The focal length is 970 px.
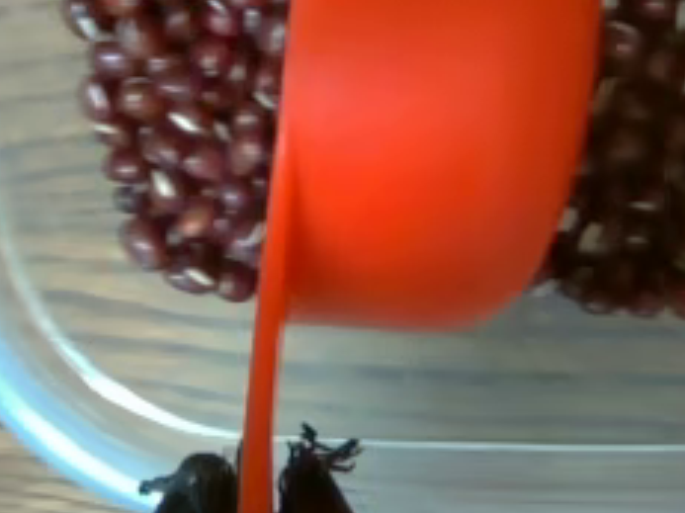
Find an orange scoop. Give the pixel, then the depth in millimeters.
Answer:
(434, 42), 98 millimeters

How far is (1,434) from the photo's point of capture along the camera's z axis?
21.4cm

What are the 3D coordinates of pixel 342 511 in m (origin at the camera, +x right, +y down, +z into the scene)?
(0.000, 0.021, 0.083)

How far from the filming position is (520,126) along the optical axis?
0.10 m

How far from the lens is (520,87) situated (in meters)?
0.10

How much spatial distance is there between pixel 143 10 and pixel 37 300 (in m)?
0.09

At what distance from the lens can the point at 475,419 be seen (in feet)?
0.63

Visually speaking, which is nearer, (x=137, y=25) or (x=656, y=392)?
(x=137, y=25)

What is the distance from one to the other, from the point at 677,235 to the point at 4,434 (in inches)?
5.88

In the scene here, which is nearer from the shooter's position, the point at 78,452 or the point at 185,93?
the point at 185,93

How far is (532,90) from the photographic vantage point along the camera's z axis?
4.00 inches

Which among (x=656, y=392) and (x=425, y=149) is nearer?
(x=425, y=149)

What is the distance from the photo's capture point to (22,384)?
0.672 feet

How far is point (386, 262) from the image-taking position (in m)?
0.10

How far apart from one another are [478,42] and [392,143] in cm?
1.4

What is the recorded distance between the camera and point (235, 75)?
0.447 feet

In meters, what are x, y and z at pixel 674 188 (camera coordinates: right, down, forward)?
(0.047, -0.010, 0.140)

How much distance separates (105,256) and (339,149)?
0.357 feet
